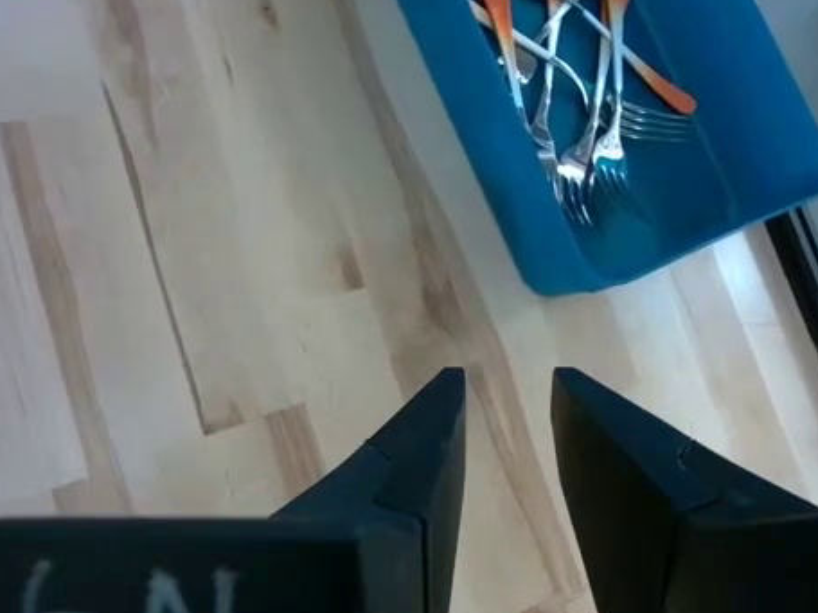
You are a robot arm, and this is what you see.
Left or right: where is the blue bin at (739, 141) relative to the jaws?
right
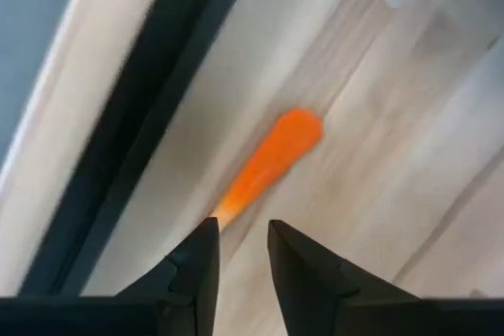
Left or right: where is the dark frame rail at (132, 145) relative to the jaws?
left
